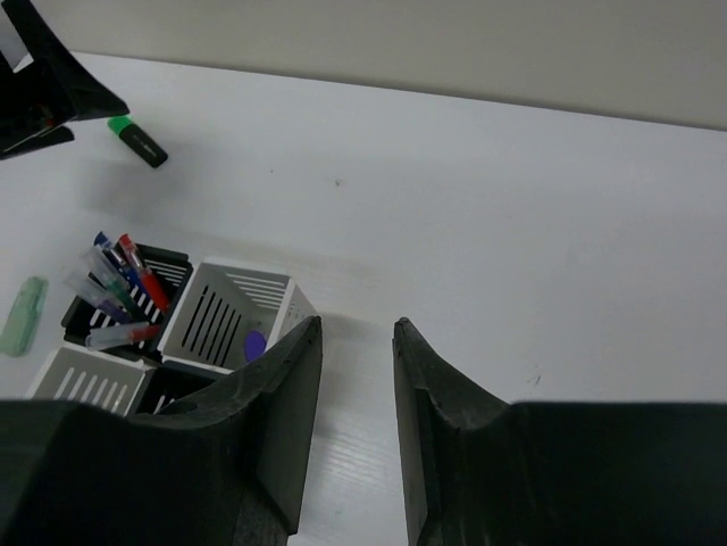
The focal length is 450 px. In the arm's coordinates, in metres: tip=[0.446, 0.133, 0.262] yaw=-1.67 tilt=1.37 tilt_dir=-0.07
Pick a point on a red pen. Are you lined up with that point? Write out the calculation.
Red pen: at (148, 278)
Where the gripper would land if lowered straight down: (414, 436)
Offset right in the picture ≈ -0.200 m
Offset up in the picture ≈ 0.107 m
Picture right, in the arm's axes = (cos(yaw), sin(yaw)) = (cos(-1.67), sin(-1.67)) = (-0.099, -0.995)
Picture up, in the arm's axes = (-sin(yaw), cos(yaw)) = (0.995, -0.099)
Move = offset right × picture right + offset up × picture up = -0.200 × (-0.099, -0.995) + 0.107 × (0.995, -0.099) = (0.126, 0.188) m
Goal = tip + move = (0.446, 0.133) + (0.126, 0.188) = (0.572, 0.321) m
Distance to move = √(0.126² + 0.188²) = 0.226 m
Lined up (within 0.02 m)? 0.226 ≥ 0.02, so no
